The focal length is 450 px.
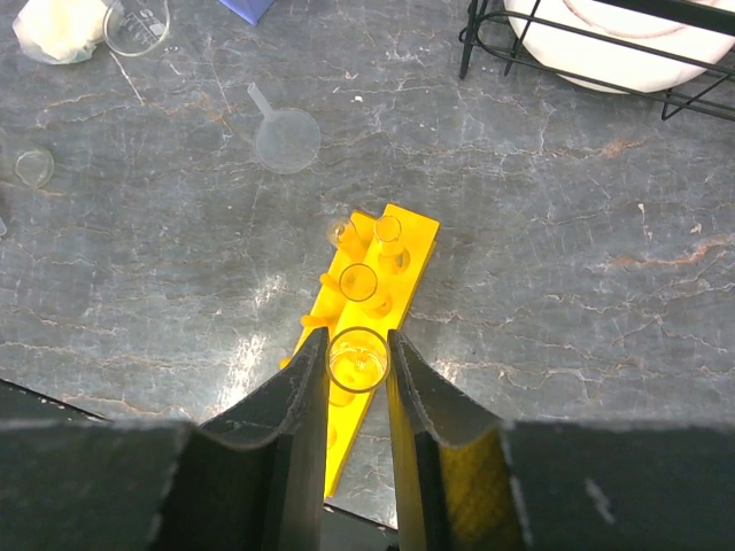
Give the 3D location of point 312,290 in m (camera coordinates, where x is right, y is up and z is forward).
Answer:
(-0.046, -0.013, 0.400)

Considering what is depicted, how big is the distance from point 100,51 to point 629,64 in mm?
485

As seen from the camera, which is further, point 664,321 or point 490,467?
point 664,321

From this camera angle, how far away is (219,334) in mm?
403

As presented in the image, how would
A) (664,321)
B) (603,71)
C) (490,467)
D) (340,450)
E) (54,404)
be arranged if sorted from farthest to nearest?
1. (54,404)
2. (664,321)
3. (603,71)
4. (340,450)
5. (490,467)

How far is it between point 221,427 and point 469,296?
0.333 meters

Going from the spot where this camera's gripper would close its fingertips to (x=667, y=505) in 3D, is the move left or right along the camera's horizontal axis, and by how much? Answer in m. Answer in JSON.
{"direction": "right", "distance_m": 0.023}

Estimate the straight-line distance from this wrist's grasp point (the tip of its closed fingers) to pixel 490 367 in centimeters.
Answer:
26.1

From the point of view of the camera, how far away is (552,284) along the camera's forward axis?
382 mm

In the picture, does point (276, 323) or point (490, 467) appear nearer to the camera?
point (490, 467)

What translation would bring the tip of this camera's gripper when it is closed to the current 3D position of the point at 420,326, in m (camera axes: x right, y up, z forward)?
(0.050, -0.023, 0.239)

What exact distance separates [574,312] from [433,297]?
0.119 m

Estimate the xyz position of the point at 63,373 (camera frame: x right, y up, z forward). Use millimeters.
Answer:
(-280, -90, 412)

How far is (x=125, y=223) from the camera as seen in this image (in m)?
0.422

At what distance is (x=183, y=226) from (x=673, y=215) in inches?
17.11

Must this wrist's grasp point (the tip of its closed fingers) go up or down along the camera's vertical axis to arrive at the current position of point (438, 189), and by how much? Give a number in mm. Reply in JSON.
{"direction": "up", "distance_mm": 98}

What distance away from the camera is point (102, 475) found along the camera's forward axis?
0.105 feet

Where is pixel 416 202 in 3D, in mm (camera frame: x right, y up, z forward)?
(45, 66, 400)

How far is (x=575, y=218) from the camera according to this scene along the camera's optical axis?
1.268ft

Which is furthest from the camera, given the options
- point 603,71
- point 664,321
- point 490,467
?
point 664,321

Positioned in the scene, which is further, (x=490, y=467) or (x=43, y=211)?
(x=43, y=211)

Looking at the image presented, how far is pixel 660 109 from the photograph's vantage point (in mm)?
390

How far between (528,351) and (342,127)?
0.258 m

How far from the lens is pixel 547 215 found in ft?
1.276

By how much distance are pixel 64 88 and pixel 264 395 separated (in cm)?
49.6

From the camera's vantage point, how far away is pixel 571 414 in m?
0.370

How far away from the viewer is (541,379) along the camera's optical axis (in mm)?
375
